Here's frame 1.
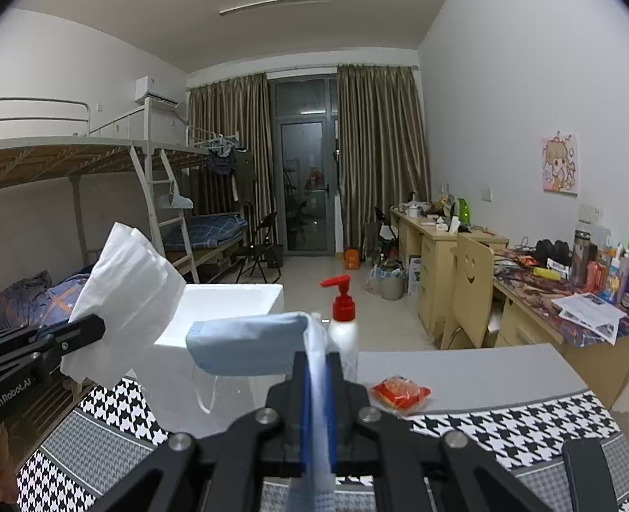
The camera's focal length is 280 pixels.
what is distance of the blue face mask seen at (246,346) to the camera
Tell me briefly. 0.14 meters or so.
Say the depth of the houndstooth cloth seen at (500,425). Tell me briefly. 0.28 meters or so.
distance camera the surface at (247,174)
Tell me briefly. Close to 3.53 meters.
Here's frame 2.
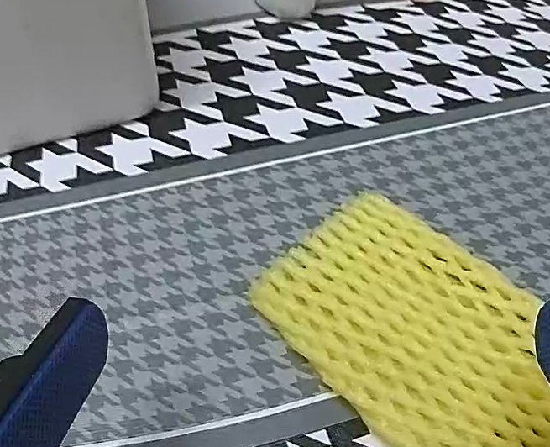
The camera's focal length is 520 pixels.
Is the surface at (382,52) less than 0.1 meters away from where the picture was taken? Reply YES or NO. NO
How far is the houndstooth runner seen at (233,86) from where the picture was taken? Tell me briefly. Its depth is about 0.26 meters.
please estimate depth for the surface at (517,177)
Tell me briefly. The surface at (517,177) sits about 0.21 meters away.
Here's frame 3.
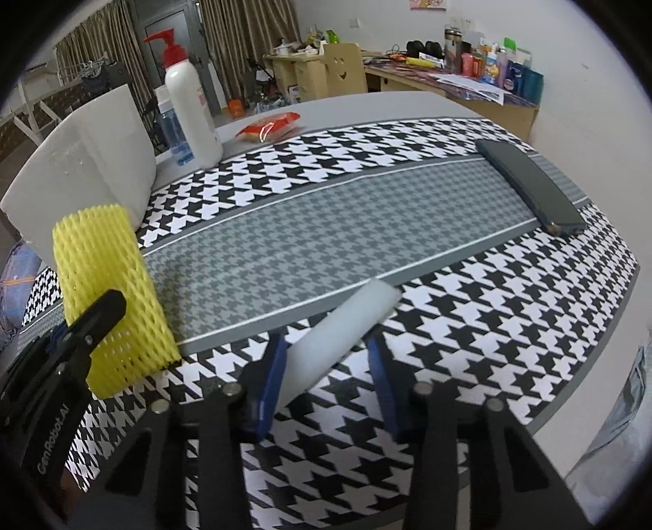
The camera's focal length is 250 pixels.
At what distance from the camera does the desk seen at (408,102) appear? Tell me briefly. I'd estimate 0.36 meters.
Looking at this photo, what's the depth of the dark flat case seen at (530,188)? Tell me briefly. Somewhere near 0.18 meters.
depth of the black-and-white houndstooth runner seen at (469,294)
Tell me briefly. Estimated at 0.14 meters.
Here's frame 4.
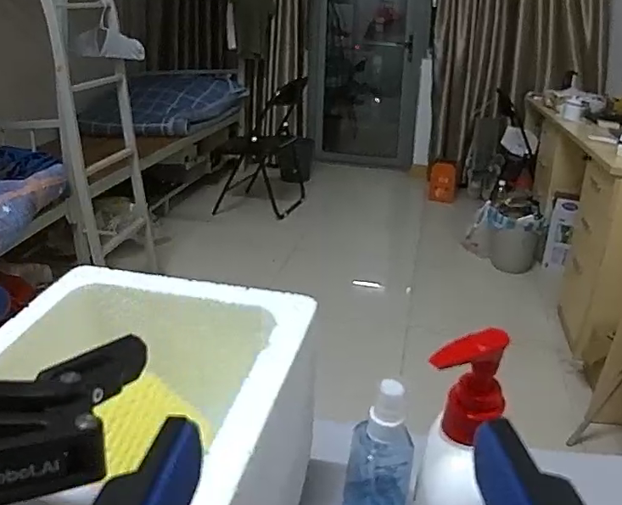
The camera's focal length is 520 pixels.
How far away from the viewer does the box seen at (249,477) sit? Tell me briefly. 0.19 meters.
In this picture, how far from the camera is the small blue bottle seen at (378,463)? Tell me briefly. Close to 0.30 meters.
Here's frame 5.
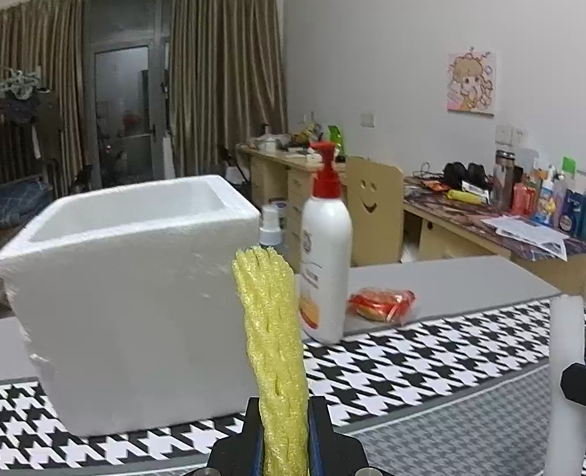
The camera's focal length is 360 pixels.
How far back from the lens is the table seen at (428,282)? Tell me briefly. It's 0.51 meters away.
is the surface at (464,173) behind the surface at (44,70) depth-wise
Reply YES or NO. NO
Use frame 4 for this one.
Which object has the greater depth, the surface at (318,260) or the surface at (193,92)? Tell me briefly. The surface at (193,92) is deeper.
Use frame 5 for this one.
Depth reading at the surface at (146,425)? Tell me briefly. I'd estimate 0.23 meters.
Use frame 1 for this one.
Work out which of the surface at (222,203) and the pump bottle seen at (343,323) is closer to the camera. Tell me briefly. the pump bottle seen at (343,323)
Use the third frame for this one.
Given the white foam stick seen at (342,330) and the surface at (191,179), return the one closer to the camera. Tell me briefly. The nearer one is the white foam stick seen at (342,330).
